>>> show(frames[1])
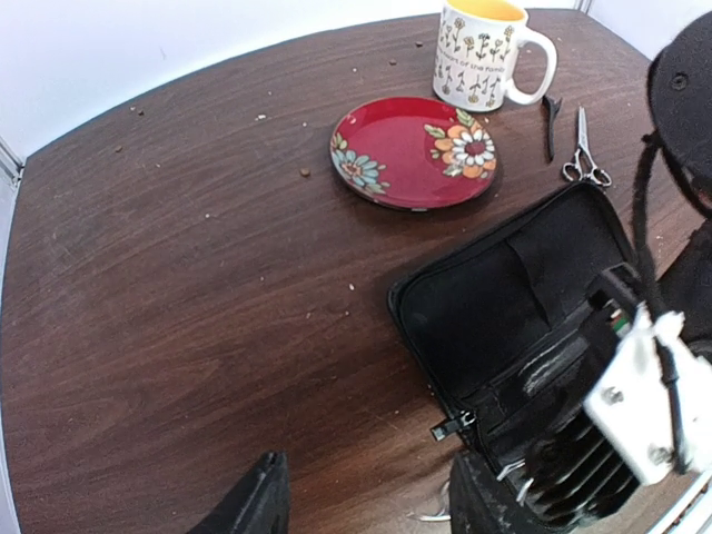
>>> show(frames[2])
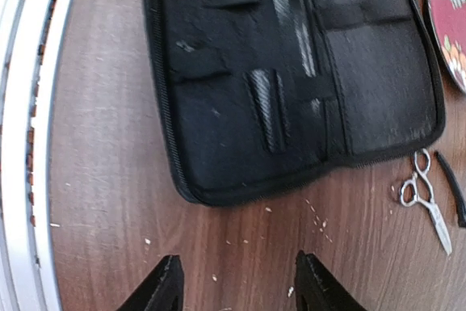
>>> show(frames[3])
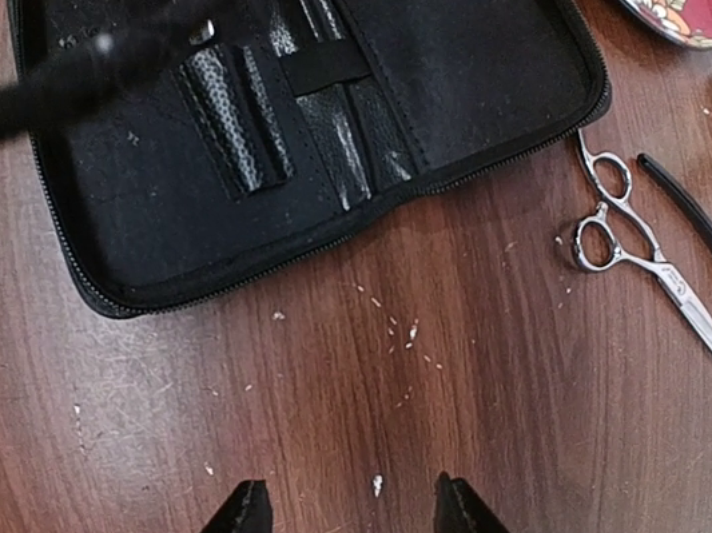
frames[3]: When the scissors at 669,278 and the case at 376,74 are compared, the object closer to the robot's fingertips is the case.
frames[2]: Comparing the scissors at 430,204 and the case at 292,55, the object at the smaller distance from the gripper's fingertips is the case.
